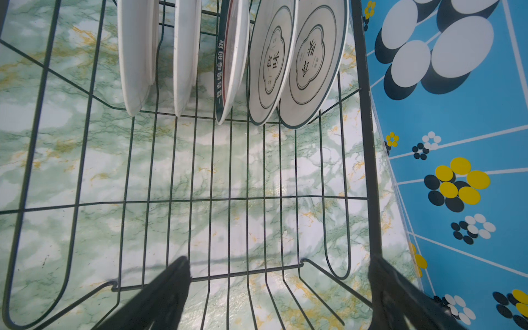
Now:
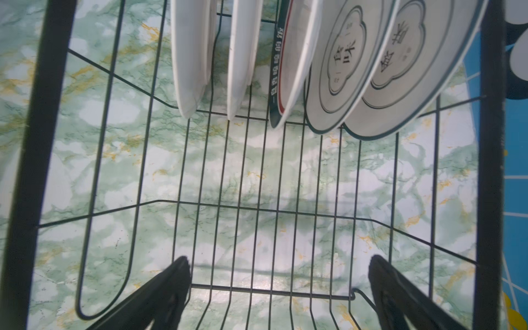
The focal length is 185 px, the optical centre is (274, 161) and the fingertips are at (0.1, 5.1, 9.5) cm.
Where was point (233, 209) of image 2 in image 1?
[186, 204]
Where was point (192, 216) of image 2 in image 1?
[141, 217]
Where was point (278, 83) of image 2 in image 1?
[222, 86]
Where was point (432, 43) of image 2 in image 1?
[328, 55]
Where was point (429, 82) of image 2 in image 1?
[328, 82]
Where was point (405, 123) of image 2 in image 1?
[318, 111]
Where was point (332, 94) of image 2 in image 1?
[267, 93]
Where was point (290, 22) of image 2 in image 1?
[229, 35]
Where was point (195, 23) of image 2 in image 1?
[139, 28]
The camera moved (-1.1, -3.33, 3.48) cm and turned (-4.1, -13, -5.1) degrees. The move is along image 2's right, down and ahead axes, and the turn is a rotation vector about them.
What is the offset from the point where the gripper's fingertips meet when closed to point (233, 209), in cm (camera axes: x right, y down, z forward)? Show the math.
Match in image 1: (186, 204)
Lens distortion: small
With the camera's turn undone = (186, 204) rotated by (4.1, 13, 5.1) degrees = (231, 182)
Parallax in y = 182 - 209 = -27 px
Pixels from centre = 182 - 161 = 21 px
Depth = (focal length * move down - pixels from centre * move ahead) / parallax = (185 * (-3.33) - 21 * 3.48) / (-27) = (-616.05 - 73.08) / (-27) = -689.13 / (-27) = 25.5 cm
Right of the camera ≈ -5.6 cm
Down from the camera ≈ 6.1 cm
Offset = (right, down, depth) - fingertips = (-5.6, 6.1, 25.5) - (0.1, 5.1, 9.5) = (-5.7, 1.0, 16.0) cm
Between the fingers? no
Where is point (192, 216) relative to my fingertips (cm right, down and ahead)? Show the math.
Match in image 1: (141, 217)
Lens distortion: small
With the camera's turn undone = (141, 217) rotated by (4.1, 13, 5.1) degrees = (195, 188)
Parallax in y = 188 - 216 = -28 px
Pixels from centre = 188 - 161 = 27 px
Depth = (focal length * move down - pixels from centre * move ahead) / parallax = (185 * (-3.33) - 27 * 3.48) / (-28) = (-616.05 - 93.96) / (-28) = -710.01 / (-28) = 25.4 cm
Right of the camera ≈ -11.3 cm
Down from the camera ≈ 7.1 cm
Offset = (right, down, depth) - fingertips = (-11.3, 7.1, 25.4) - (0.1, 5.1, 9.5) = (-11.4, 2.0, 15.9) cm
Between the fingers? no
